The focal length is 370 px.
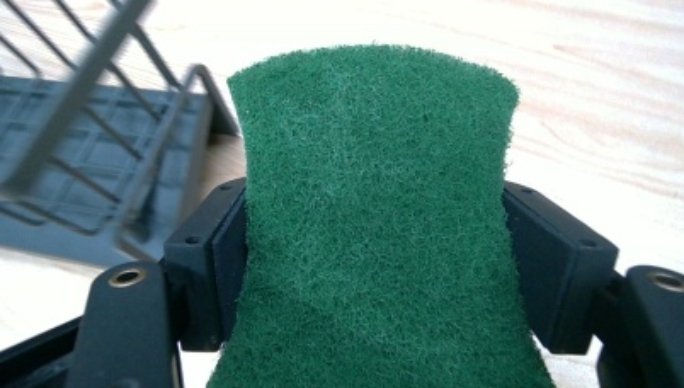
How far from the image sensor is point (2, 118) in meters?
0.23

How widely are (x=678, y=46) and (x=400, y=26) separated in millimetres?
172

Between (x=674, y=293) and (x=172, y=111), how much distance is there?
0.19 m

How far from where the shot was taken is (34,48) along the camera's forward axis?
0.28 m

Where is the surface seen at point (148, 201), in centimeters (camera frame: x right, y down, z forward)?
(-9.4, 0.4, 17.9)

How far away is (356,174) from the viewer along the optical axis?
0.250 ft

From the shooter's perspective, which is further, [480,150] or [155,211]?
[155,211]

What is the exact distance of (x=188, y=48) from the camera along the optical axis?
265 mm

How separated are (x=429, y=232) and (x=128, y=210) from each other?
0.431 feet

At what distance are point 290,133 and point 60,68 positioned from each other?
0.927 feet

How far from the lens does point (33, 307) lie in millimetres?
188

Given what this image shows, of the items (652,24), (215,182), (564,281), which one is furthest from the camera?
(652,24)

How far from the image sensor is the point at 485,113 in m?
0.08

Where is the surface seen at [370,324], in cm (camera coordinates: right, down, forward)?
(0.5, 2.4, 6.9)

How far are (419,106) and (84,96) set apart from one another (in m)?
0.11

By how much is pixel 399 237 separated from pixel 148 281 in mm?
46

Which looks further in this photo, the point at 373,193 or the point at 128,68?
the point at 128,68

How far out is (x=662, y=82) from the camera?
21.7 centimetres

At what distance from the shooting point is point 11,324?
186 mm

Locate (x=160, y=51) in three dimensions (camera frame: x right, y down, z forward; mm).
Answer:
(-132, -104, 266)

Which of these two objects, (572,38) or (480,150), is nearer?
(480,150)

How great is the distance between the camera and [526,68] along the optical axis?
0.23 m

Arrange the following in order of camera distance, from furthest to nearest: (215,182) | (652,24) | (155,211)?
(652,24), (215,182), (155,211)
